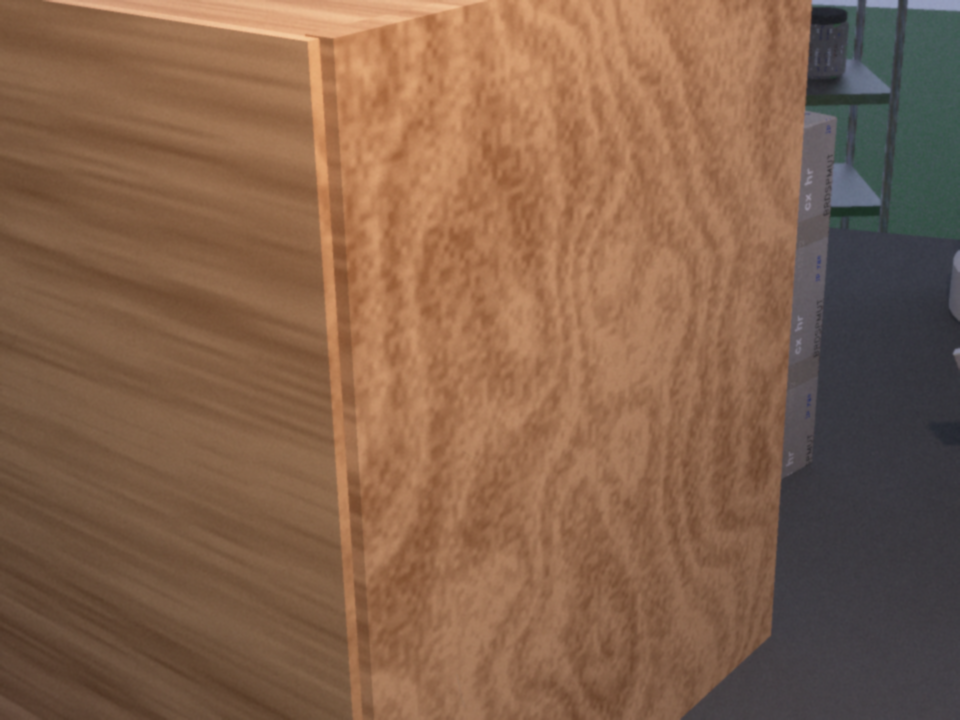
Would you say point [800, 323] or point [96, 608] is farther from the camera? Format: JSON

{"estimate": "point [800, 323]"}

Is point [607, 388] or point [690, 673] the nearer one? Format: JSON

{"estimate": "point [607, 388]"}

Depth reading at point [719, 693] in millimetres? Format: JSON

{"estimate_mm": 554}

Determine whether point [369, 609] is positioned at a distance of less than 900 mm from the camera. Format: JSON

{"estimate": true}

So how far away from us is point [796, 472] in this picture in millimetres? Format: JSON

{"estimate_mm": 711}

Estimate the real-world distance between point [607, 388] and point [369, 609]. (Unit: millimetres) Format: JSON

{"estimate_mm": 108}

How far is point [719, 693] from point [96, 608] in millimetres? Format: JSON

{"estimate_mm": 230}

